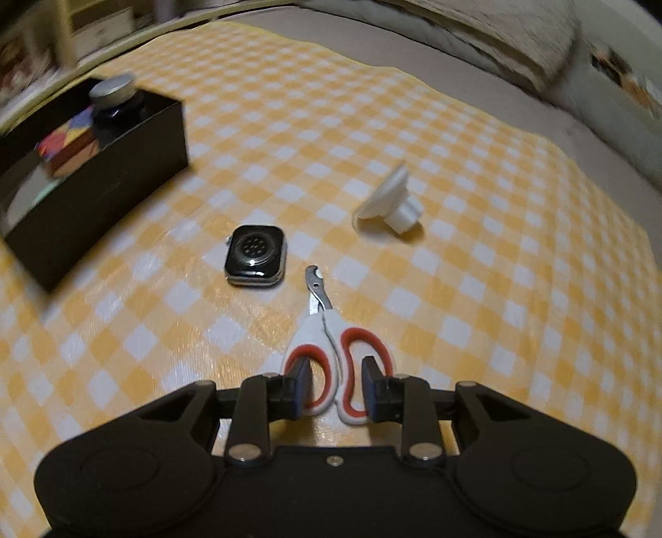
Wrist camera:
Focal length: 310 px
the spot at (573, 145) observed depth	39.8 cm
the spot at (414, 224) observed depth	23.2 cm
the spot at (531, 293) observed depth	20.9 cm
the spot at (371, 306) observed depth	19.0 cm
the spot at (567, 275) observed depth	22.3 cm
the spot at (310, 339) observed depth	16.9 cm
